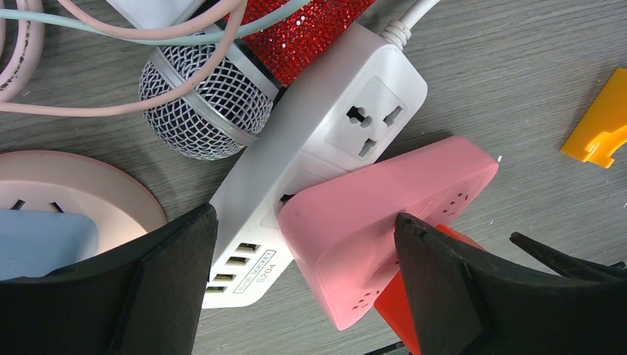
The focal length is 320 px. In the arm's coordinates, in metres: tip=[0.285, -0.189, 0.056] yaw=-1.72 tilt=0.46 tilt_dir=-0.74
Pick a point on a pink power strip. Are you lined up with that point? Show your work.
Pink power strip: pixel (336, 218)
Where the gripper would land: (306, 217)
Offset right in the image ≈ 0.009 m
Offset up in the image ≈ 0.008 m
Image right, in the arm's axes = (cos(yaw), sin(yaw)) = (cos(-1.72), sin(-1.72)) = (-0.149, -0.989)
Image up, in the arm's axes = (-sin(yaw), cos(yaw)) = (0.989, -0.149)
Move = offset right * image right + offset up * image up = 0.009 * (-0.149, -0.989) + 0.008 * (0.989, -0.149) = (0.007, -0.010) m
New position = tip + move = (0.285, -0.189) + (0.007, -0.010) = (0.292, -0.199) m
Distance to move = sqrt(0.007^2 + (-0.010)^2) = 0.012 m
Lined up (within 0.02 m)? 0.012 < 0.02, so yes
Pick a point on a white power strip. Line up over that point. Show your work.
White power strip: pixel (349, 103)
Where the gripper would land: (306, 217)
Offset right in the image ≈ 0.018 m
Offset up in the image ≈ 0.052 m
Image right, in the arm's axes = (cos(yaw), sin(yaw)) = (cos(-1.72), sin(-1.72)) = (-0.149, -0.989)
Image up, in the arm's axes = (-sin(yaw), cos(yaw)) = (0.989, -0.149)
Move = offset right * image right + offset up * image up = 0.018 * (-0.149, -0.989) + 0.052 * (0.989, -0.149) = (0.049, -0.026) m
New position = tip + move = (0.285, -0.189) + (0.049, -0.026) = (0.334, -0.215) m
Distance to move = sqrt(0.049^2 + (-0.026)^2) = 0.055 m
Already lined up (within 0.02 m)? 0.055 >= 0.02, so no
